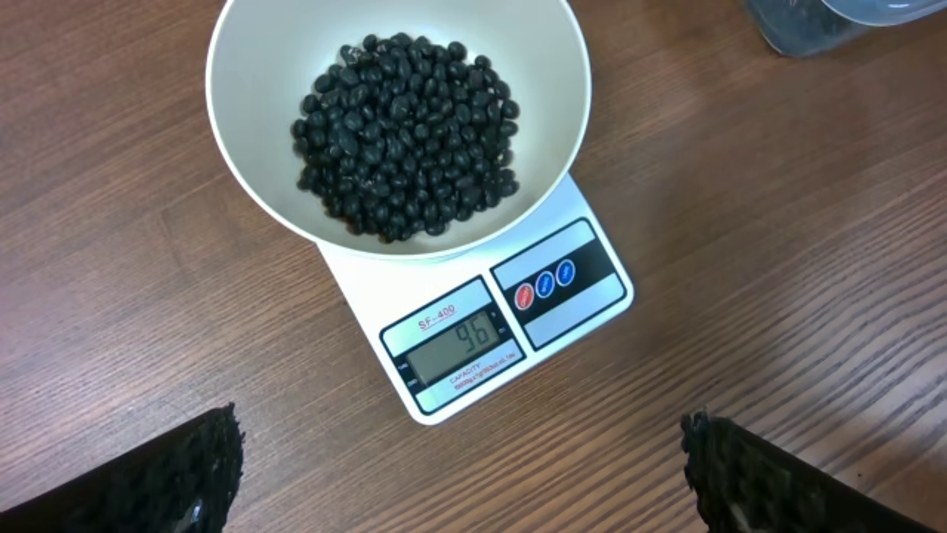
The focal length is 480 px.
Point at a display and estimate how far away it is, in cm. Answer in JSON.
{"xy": [471, 338], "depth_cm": 27.9}
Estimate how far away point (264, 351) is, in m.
0.286
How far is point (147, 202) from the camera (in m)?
0.295
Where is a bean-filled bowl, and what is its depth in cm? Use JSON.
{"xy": [395, 163], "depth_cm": 25.6}
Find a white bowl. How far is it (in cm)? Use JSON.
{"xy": [277, 39], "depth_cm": 24.0}
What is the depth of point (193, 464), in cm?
8.0
